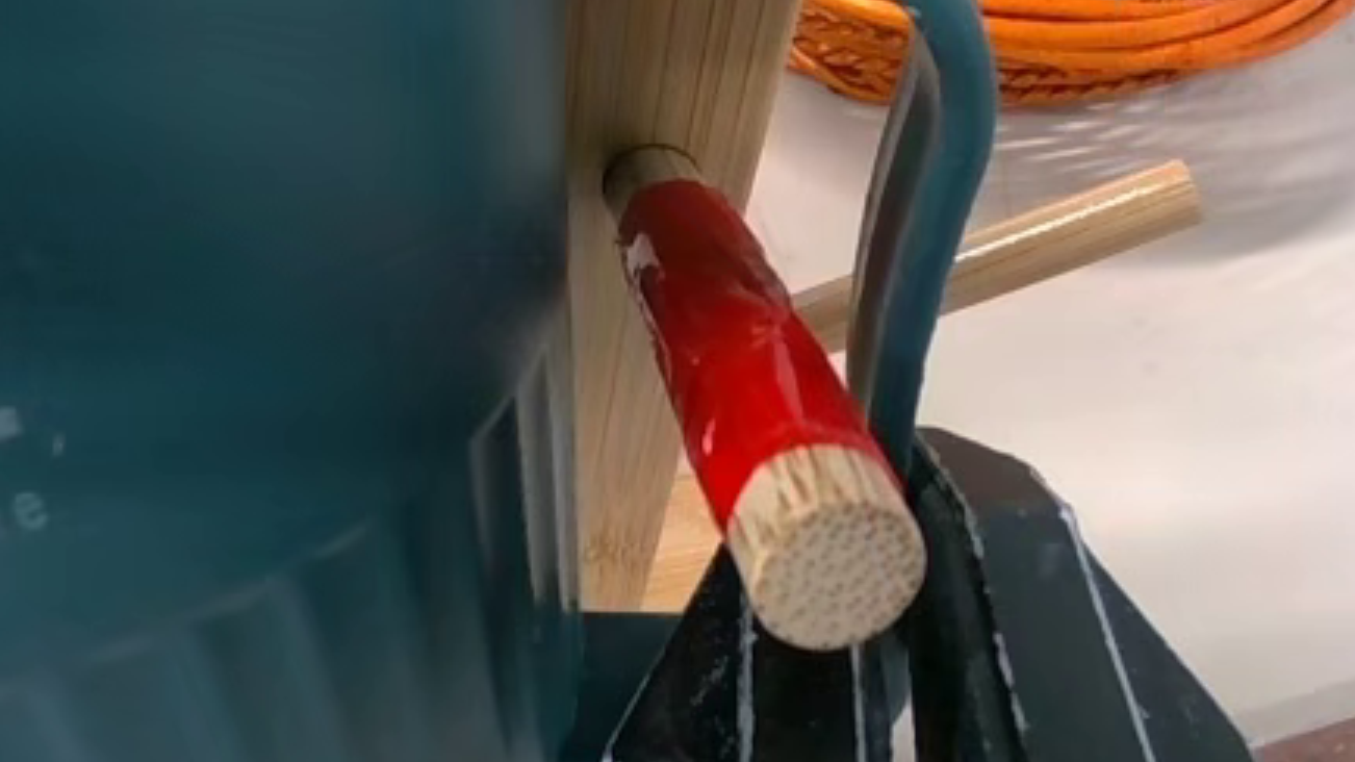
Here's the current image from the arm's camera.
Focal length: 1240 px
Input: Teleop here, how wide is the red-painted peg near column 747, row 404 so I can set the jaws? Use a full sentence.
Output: The real width of the red-painted peg near column 747, row 404 is roughly 1.0 cm.
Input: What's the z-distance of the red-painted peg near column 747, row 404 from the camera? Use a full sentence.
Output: From the viewpoint of this photo, the red-painted peg near column 747, row 404 is 7.2 cm away.
